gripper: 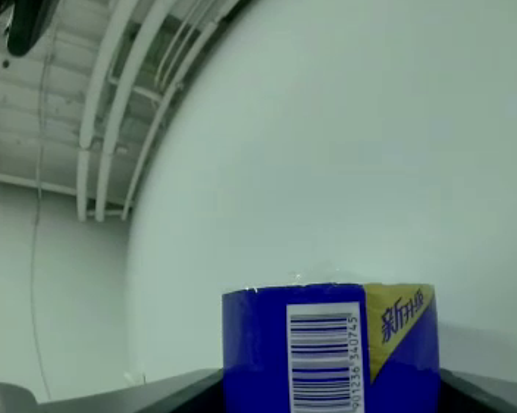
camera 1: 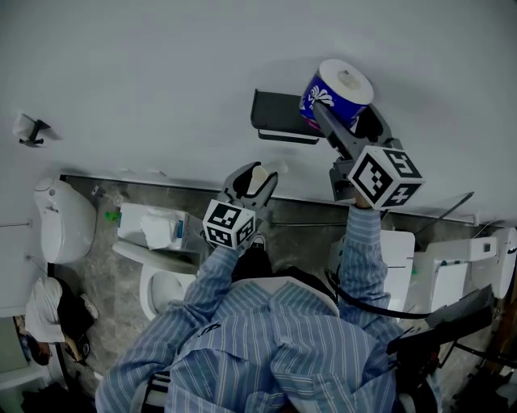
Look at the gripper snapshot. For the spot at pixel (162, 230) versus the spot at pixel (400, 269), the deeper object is the spot at pixel (162, 230).
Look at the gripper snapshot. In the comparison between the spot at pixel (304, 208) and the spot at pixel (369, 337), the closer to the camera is the spot at pixel (369, 337).
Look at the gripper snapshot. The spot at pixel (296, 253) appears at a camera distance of 22.4 cm.
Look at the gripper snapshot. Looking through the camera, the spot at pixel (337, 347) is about 5.9 cm away.
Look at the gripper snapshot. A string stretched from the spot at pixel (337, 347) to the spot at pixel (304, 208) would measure 18.1 cm.
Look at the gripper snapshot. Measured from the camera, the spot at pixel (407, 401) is 4.5 cm away.
